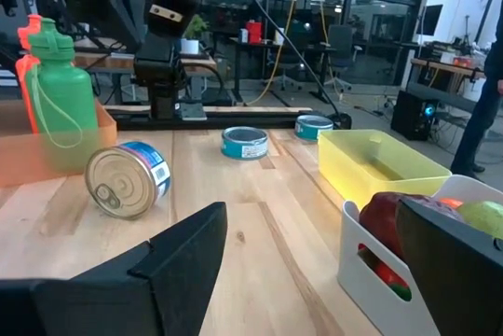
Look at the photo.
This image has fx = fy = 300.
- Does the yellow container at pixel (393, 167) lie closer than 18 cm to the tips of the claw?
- no
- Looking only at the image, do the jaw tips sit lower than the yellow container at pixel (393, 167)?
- yes
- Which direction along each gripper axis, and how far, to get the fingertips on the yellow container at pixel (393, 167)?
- 16.6 cm to the right / 12.8 cm down / 38.6 cm forward
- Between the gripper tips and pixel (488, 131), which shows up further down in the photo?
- the gripper tips
